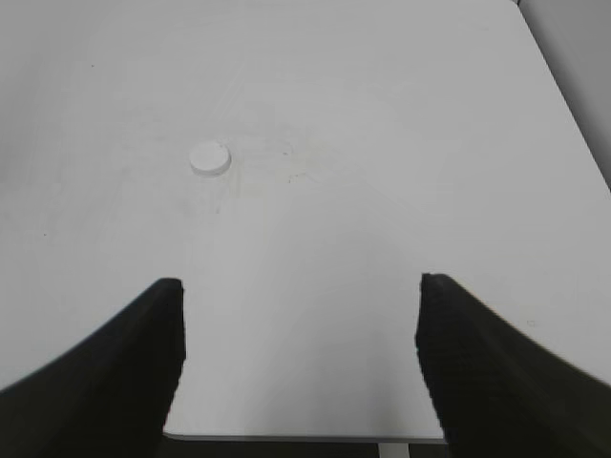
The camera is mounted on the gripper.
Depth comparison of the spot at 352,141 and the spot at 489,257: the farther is the spot at 352,141.
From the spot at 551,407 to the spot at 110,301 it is 36.2 cm.
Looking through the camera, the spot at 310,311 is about 37.1 cm away.
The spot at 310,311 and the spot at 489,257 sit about 16.2 cm from each other.
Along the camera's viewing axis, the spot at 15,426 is 6.2 cm out.
